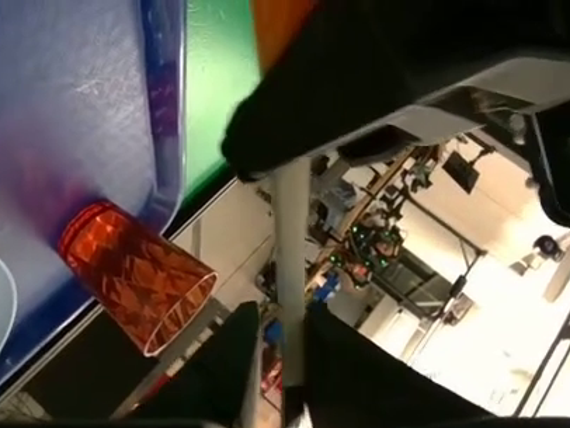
Assuming x increases rightward, does the cup have a larger x-coordinate than the image's centre pixel? Answer in JSON. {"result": "no"}
If the wrist turned the camera toward the cup, would it be turning left or right? Answer in JSON. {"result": "left"}
